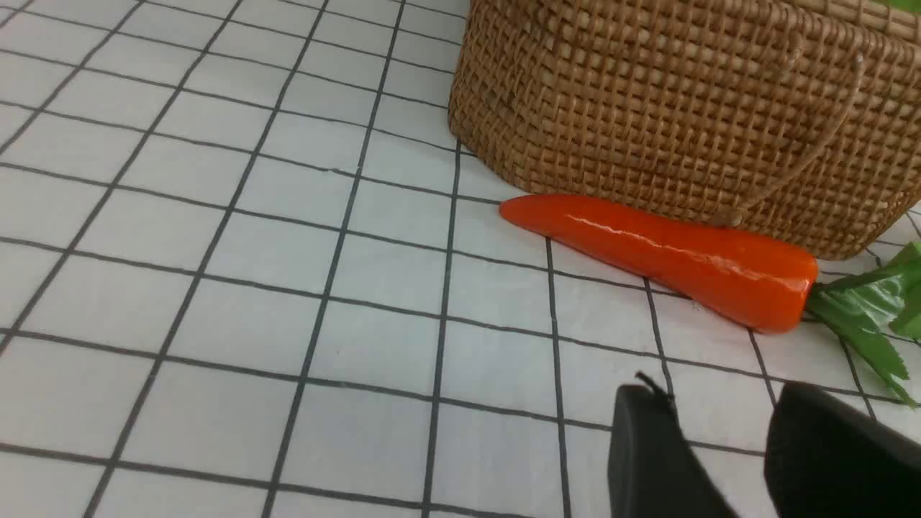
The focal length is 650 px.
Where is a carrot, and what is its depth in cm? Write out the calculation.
Location: (670, 255)
Endpoints: (540, 195), (806, 300)
Size in the image = √((806 - 540)² + (300 - 195)²) = 286 px
Real size ≈ 12.8 cm
Depth = focal length · real size / size in the image = 650 · 12.8 / 286 = 29.1 cm
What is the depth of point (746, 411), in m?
0.28
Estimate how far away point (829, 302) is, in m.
0.31
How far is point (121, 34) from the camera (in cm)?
36.4
